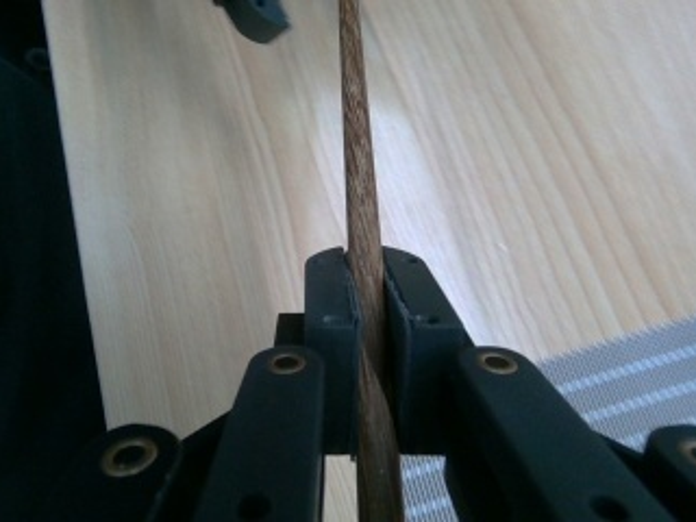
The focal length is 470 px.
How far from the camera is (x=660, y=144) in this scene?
23.0 cm

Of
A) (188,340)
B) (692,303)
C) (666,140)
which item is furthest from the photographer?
(666,140)

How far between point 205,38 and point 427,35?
0.110 metres

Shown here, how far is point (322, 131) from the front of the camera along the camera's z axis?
0.218 m

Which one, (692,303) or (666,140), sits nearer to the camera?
(692,303)

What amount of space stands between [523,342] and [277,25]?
0.154 meters

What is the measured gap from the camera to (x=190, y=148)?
0.210 meters

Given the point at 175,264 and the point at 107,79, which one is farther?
the point at 107,79

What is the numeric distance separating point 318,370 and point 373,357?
0.061 feet

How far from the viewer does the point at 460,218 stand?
0.691 feet

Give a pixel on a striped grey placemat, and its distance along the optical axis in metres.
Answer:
[642, 359], 0.199 metres

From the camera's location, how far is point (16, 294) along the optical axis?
0.199m

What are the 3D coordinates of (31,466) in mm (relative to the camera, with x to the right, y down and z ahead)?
(-130, 85, 184)

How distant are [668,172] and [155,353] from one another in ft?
0.791

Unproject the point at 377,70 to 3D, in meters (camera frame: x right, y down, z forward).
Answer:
(0.014, -0.092, 0.229)

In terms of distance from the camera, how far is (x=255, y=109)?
218mm

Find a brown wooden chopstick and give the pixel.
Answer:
(357, 131)

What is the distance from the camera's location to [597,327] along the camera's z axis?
0.202m

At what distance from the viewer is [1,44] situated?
377mm
